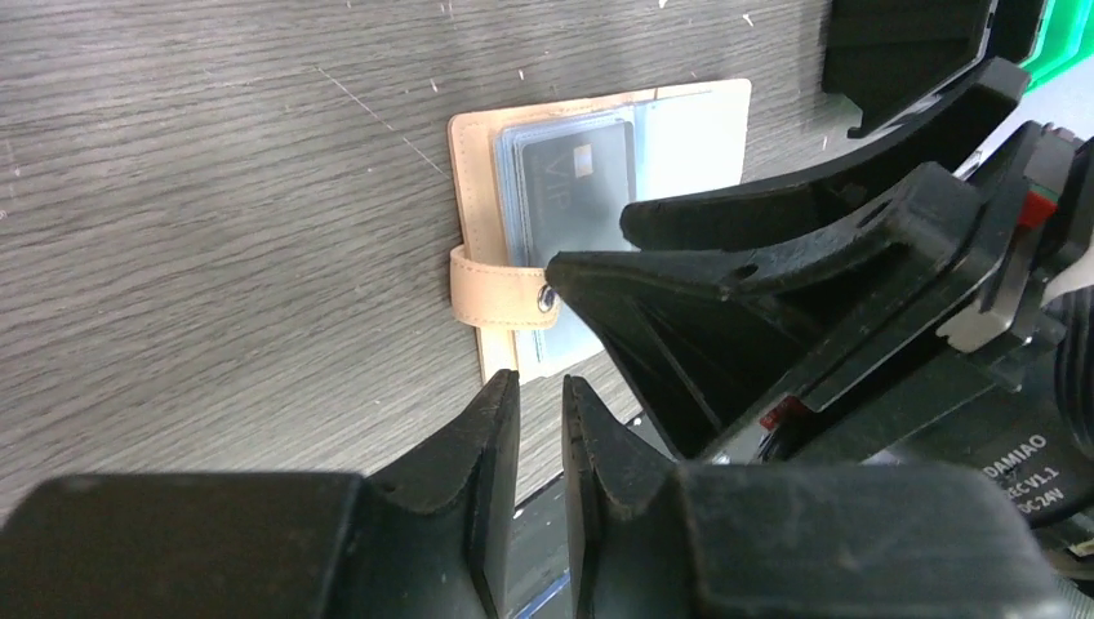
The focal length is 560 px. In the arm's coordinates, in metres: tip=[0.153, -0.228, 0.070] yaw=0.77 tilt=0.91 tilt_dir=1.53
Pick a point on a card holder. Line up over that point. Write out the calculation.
Card holder: at (507, 303)
Spot straight below the gripper: (424, 329)
Gap right in the picture ≈ 0.020 m
Gap up in the picture ≈ 0.010 m
Picture right, in the arm's axes = (cos(yaw), sin(yaw)) = (cos(0.77), sin(0.77)) = (0.718, 0.696)
Picture up, in the arm's axes = (-sin(yaw), cos(yaw)) = (-0.696, 0.718)
Move = gap right * picture right + gap up * picture up = 0.020 * (0.718, 0.696) + 0.010 * (-0.696, 0.718) = (0.007, 0.021) m
Target = tip + move = (0.153, -0.228) + (0.007, 0.021) = (0.160, -0.207) m
Distance to move = sqrt(0.007^2 + 0.021^2) = 0.022 m
Already lined up (within 0.02 m)? 0.022 >= 0.02, so no
